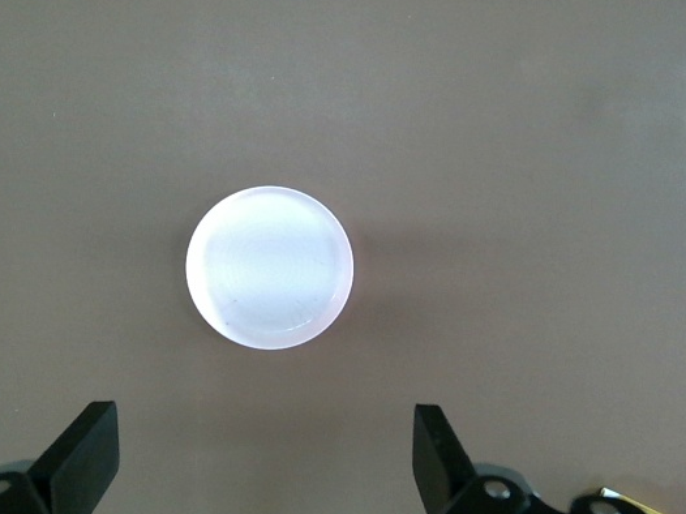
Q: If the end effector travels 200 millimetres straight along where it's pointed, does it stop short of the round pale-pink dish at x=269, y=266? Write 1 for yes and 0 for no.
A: 1
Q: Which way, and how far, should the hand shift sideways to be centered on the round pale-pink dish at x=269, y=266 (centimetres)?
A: 2.5 centimetres left.
